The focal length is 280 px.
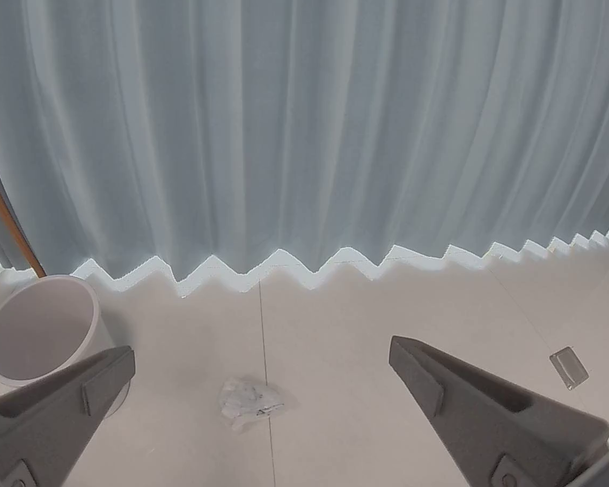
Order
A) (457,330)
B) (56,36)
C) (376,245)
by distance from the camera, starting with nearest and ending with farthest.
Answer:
(56,36) → (457,330) → (376,245)

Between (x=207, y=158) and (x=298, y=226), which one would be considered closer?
(x=207, y=158)

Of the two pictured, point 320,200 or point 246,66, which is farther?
point 320,200

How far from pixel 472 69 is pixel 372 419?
736 mm

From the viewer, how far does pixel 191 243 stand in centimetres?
68.5

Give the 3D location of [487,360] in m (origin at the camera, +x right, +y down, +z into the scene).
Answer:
(0.440, 0.283, 0.588)

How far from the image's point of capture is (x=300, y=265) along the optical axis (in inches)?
32.71

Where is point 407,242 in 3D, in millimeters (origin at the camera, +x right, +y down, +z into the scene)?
(300, 1, 797)

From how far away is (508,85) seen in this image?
507 millimetres

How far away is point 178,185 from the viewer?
57.3cm

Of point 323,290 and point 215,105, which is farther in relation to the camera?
point 323,290

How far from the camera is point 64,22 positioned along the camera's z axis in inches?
11.75

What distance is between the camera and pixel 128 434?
1.370 ft

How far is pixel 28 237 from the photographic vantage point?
50.4 centimetres

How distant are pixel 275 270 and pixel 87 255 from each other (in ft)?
1.923

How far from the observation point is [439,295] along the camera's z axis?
29.52 inches

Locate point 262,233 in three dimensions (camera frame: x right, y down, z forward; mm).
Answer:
(-108, -26, 703)

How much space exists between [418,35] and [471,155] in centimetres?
31.9

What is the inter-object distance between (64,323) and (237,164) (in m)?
0.501

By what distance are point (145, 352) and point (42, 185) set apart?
49.3cm

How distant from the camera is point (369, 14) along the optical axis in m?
0.402

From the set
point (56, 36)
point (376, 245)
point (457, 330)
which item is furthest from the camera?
point (376, 245)

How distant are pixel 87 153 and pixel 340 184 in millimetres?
575
